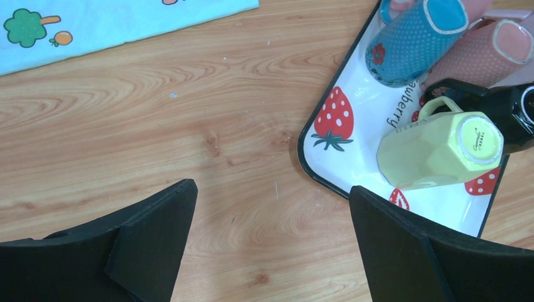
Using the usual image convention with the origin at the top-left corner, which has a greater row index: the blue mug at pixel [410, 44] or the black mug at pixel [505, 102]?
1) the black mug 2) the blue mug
1) the black mug
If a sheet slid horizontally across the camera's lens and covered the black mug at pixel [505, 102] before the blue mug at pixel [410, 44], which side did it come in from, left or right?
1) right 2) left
1) right
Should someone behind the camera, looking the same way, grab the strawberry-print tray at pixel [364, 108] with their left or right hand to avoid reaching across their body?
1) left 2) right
2) right
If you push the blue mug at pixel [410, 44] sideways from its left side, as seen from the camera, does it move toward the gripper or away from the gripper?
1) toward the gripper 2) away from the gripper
2) away from the gripper
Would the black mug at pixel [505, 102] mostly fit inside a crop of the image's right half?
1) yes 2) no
1) yes
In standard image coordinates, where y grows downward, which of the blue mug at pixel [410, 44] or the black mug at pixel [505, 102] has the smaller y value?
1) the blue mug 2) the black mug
1) the blue mug
